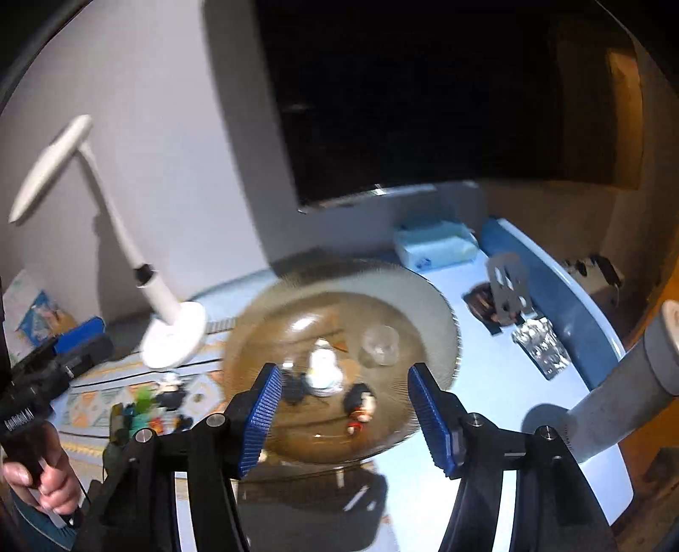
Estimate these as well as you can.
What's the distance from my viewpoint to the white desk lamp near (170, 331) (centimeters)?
40.6 cm
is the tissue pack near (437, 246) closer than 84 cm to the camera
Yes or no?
Yes
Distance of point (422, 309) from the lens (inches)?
12.7 in
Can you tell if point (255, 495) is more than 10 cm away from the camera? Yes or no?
Yes
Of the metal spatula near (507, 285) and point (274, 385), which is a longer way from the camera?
The metal spatula near (507, 285)
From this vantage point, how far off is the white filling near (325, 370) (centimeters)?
30.7 cm
